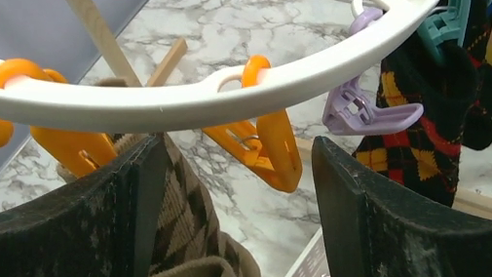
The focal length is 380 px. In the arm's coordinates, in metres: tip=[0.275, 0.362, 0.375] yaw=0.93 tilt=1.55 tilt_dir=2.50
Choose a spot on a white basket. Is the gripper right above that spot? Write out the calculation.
White basket: pixel (308, 272)
Going straight down, the gripper lands at: (236, 147)
Offset right in the image ≈ 0.018 m
Offset up in the image ≈ 0.033 m, ignoring height (the point only appears below the landing spot because of the viewpoint)
Image right, in the arm's axes = (cos(yaw), sin(yaw)) = (cos(0.93), sin(0.93)) = (0.598, 0.802)
Image up, in the arm's axes = (-sin(yaw), cos(yaw)) = (-0.802, 0.598)
Move = offset right * image right + offset up * image up = 0.018 * (0.598, 0.802) + 0.033 * (-0.802, 0.598) = (-0.016, 0.034) m
Goal = tip + move = (0.275, 0.362) + (-0.016, 0.034) = (0.259, 0.396) m
Length of the move = sqrt((-0.016)^2 + 0.034^2) = 0.038 m
Lined up (within 0.02 m)? 0.038 >= 0.02, so no
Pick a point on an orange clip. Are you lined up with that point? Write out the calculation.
Orange clip: pixel (266, 158)
Going straight down, the gripper lands at: (236, 147)
Offset right in the image ≈ 0.012 m
Offset up in the image ≈ -0.006 m
Image right, in the arm's axes = (cos(yaw), sin(yaw)) = (cos(0.93), sin(0.93)) = (0.598, 0.802)
Image up, in the arm's axes = (-sin(yaw), cos(yaw)) = (-0.802, 0.598)
Move = offset right * image right + offset up * image up = 0.012 * (0.598, 0.802) + (-0.006) * (-0.802, 0.598) = (0.012, 0.006) m
Goal = tip + move = (0.275, 0.362) + (0.012, 0.006) = (0.287, 0.368) m
Length of the move = sqrt(0.012^2 + 0.006^2) = 0.013 m
Lined up (within 0.02 m)? 0.013 < 0.02, so yes
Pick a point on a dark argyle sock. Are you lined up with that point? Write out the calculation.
Dark argyle sock: pixel (418, 157)
Going straight down, the gripper lands at: (236, 147)
Offset right in the image ≈ 0.111 m
Offset up in the image ≈ 0.065 m, ignoring height (the point only appears below the landing spot because of the viewpoint)
Image right, in the arm's axes = (cos(yaw), sin(yaw)) = (cos(0.93), sin(0.93)) = (0.598, 0.802)
Image up, in the arm's axes = (-sin(yaw), cos(yaw)) = (-0.802, 0.598)
Move = offset right * image right + offset up * image up = 0.111 * (0.598, 0.802) + 0.065 * (-0.802, 0.598) = (0.014, 0.128) m
Goal = tip + move = (0.275, 0.362) + (0.014, 0.128) = (0.289, 0.490) m
Length of the move = sqrt(0.014^2 + 0.128^2) = 0.129 m
Lined up (within 0.02 m)? 0.129 >= 0.02, so no
